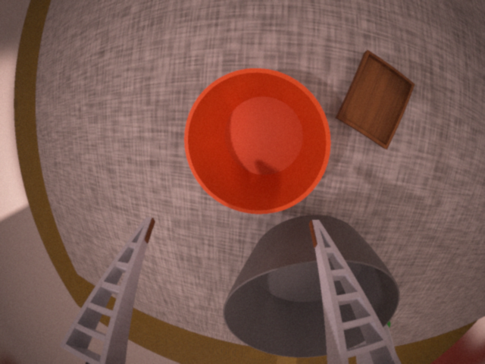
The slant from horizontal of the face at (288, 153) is 0°.
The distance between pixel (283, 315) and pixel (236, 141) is 27.1cm.
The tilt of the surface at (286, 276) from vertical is 90°.
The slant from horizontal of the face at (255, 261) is 83°.
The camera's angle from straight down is 22°.
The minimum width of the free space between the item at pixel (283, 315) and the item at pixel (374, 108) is 10.1cm.
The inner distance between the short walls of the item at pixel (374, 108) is 8.3cm.
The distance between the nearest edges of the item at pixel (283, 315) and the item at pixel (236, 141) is 3.6cm.
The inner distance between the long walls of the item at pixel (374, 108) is 6.3cm.
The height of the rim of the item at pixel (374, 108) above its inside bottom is 0.8cm.
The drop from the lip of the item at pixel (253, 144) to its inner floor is 6.7cm.
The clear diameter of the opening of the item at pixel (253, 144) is 11.5cm.
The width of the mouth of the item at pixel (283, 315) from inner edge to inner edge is 19.5cm.
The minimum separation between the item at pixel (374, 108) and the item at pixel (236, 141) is 3.2cm.
